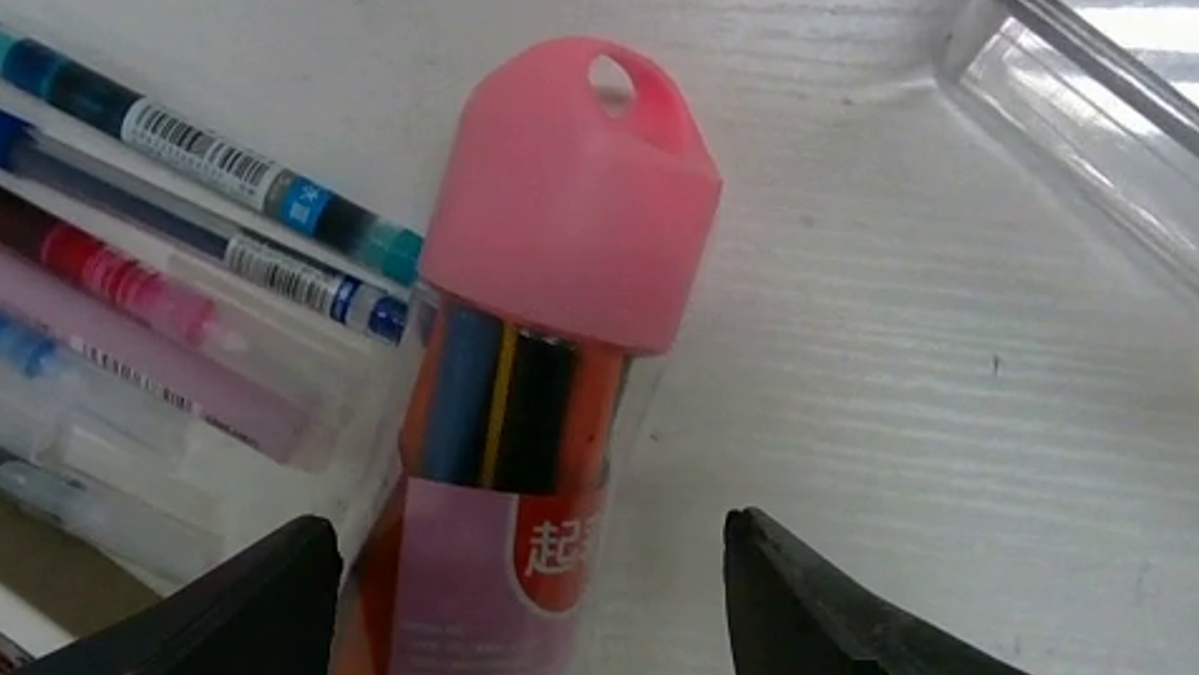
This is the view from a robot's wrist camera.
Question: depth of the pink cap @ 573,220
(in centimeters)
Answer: Approximately 13.8 cm.

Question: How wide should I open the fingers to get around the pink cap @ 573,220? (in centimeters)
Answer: About 4.0 cm across.

